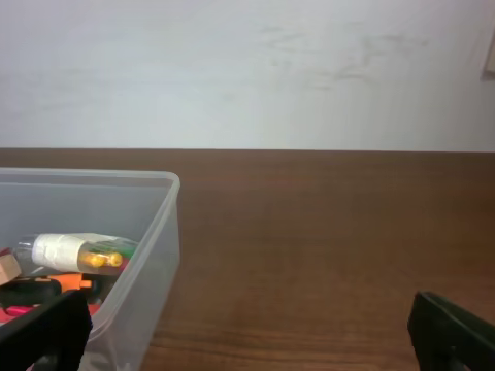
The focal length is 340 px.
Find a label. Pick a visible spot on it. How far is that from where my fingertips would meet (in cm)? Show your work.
Where the fingertips would meet: pixel (244, 307), depth ~ 9.5 cm
Label: pixel (55, 254), depth ~ 29.7 cm
Forward = object depth - fingertip depth = 29.7 - 9.5 = 20.2 cm
Right of the fingertips ~ -17.0 cm
Down from the fingertips ~ 2.7 cm
Straight-line distance = sqrt(forward**2 + right**2 + down**2) = sqrt(20.2**2 + (-17.0)**2 + 2.7**2) = 26.5 cm
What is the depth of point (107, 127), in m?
0.632
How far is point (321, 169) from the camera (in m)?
0.551
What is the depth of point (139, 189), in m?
0.329
